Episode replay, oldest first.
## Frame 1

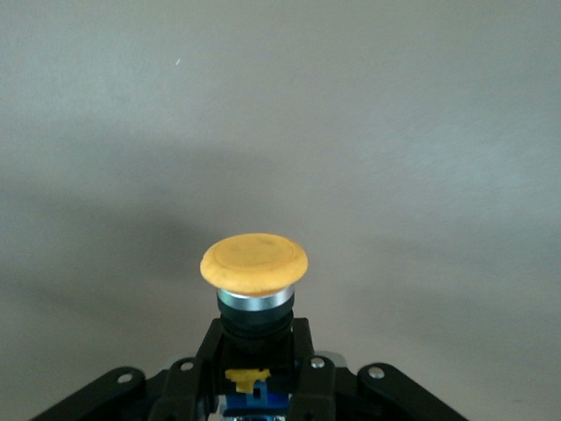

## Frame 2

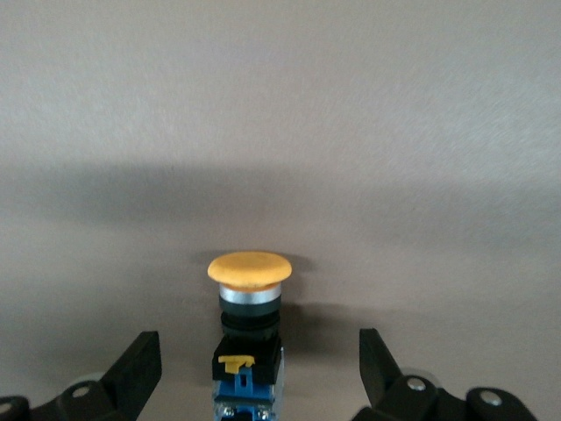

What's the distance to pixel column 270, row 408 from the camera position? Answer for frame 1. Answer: About 131 millimeters
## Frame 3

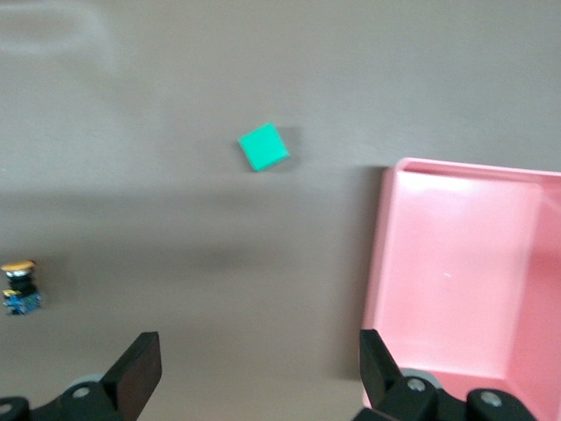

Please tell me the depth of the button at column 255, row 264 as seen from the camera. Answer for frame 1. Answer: About 131 millimeters
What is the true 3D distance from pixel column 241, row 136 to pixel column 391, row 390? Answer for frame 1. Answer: About 230 millimeters
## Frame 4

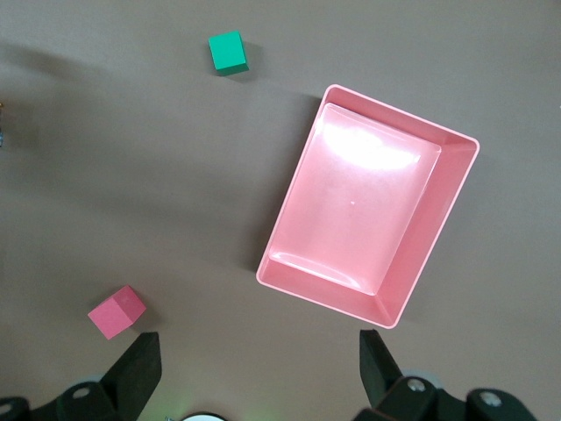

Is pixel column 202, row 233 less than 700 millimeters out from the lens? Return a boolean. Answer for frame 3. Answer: True
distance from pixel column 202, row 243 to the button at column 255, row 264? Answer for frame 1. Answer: About 184 millimeters
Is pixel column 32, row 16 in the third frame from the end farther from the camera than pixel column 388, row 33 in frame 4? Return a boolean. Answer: False
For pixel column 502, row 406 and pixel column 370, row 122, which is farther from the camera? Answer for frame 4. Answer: Pixel column 370, row 122
